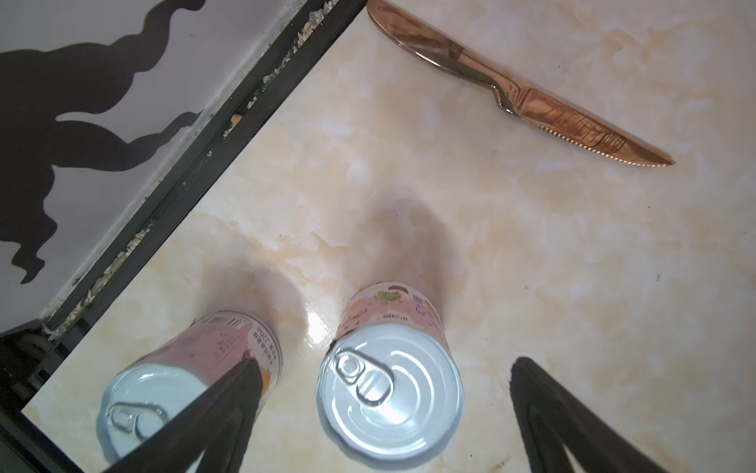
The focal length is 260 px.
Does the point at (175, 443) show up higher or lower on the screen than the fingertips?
lower
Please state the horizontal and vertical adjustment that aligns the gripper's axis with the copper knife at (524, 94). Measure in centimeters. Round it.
9 cm right, 8 cm up
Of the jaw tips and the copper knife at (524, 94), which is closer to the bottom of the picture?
the jaw tips
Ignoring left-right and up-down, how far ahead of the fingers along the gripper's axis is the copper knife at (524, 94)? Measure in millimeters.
126 mm
